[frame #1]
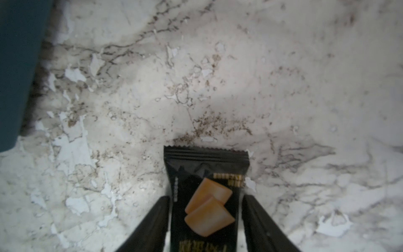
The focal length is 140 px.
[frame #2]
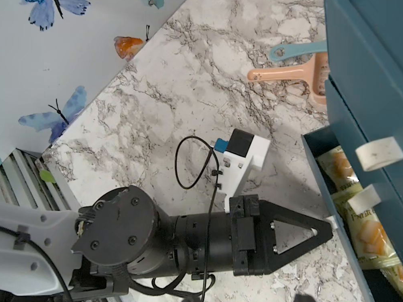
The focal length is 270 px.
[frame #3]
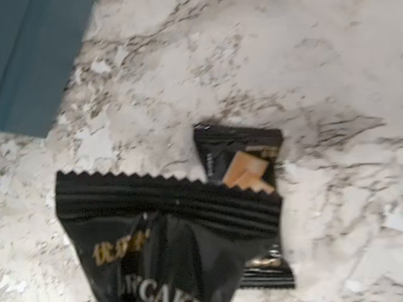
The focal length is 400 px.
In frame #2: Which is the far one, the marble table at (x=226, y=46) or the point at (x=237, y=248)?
marble table at (x=226, y=46)
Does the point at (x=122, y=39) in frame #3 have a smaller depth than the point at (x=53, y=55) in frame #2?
yes
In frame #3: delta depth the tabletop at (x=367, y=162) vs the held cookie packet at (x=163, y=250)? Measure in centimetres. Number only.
16.3
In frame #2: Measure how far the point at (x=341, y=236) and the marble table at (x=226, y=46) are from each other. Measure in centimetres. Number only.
36.5
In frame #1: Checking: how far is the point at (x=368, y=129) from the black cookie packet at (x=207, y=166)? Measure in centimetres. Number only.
11.1
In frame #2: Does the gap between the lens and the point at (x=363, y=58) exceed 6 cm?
yes
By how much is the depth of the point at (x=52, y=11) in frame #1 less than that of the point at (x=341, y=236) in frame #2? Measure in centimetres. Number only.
17.4
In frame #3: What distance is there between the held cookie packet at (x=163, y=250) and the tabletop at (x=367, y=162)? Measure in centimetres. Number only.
19.5
